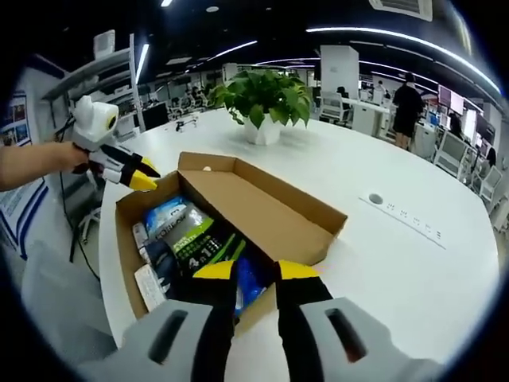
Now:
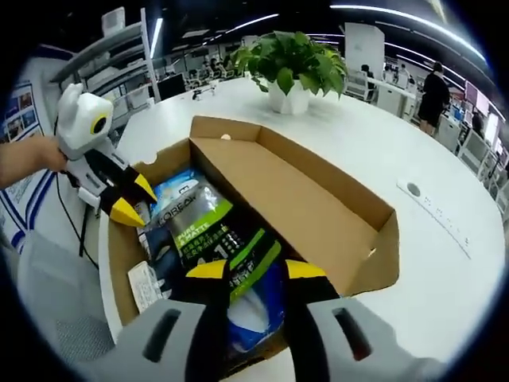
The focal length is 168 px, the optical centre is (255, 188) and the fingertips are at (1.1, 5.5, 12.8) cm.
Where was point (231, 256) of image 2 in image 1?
[213, 254]
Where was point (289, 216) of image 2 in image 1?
[253, 225]
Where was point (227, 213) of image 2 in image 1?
[210, 226]
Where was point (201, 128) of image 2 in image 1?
[187, 162]
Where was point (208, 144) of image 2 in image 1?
[193, 175]
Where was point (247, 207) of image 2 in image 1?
[225, 221]
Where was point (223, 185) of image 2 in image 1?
[207, 207]
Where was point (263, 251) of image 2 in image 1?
[234, 248]
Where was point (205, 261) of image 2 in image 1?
[196, 260]
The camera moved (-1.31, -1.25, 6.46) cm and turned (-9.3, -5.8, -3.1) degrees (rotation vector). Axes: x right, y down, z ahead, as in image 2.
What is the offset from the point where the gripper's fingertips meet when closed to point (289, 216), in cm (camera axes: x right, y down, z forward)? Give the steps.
In image 1: (253, 225)
Lens distortion: small
Without the rotation = (253, 225) rotated by (9.3, 5.8, 3.1) degrees = (269, 198)
Disparity in x = 269 - 289 = -20 px
Pixels from centre = 269 - 255 = 14 px
Depth = (focal length · move right - pixels from centre · move ahead) / disparity = (168 · (-1.31) - 14 · 6.46) / (-20) = (-220.08 - 90.44) / (-20) = -310.52 / (-20) = 15.5 cm
Right of the camera = (x - centre x) · depth / focal length = (289 - 255) · 15.5 / 168 = 3.1 cm
Down from the camera = (y - centre y) · depth / focal length = (216 - 188) · 15.5 / 168 = 2.6 cm
From the fingertips = (right, down, depth) - fingertips = (3.1, 2.6, 15.5) - (1.1, 5.5, 12.8) = (2.0, -2.9, 2.7) cm
Between the fingers? no
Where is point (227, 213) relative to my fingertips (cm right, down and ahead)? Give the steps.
In image 1: (210, 226)
Lens distortion: too large to triangulate
Depth by eye ≈ 16.9 cm
Right of the camera = (x - centre x) · depth / focal length = (227 - 255) · 16.9 / 168 = -2.8 cm
Down from the camera = (y - centre y) · depth / focal length = (213 - 188) · 16.9 / 168 = 2.5 cm
From the fingertips = (right, down, depth) - fingertips = (-2.8, 2.5, 16.9) - (1.1, 5.5, 12.8) = (-3.9, -3.0, 4.1) cm
Between the fingers? no
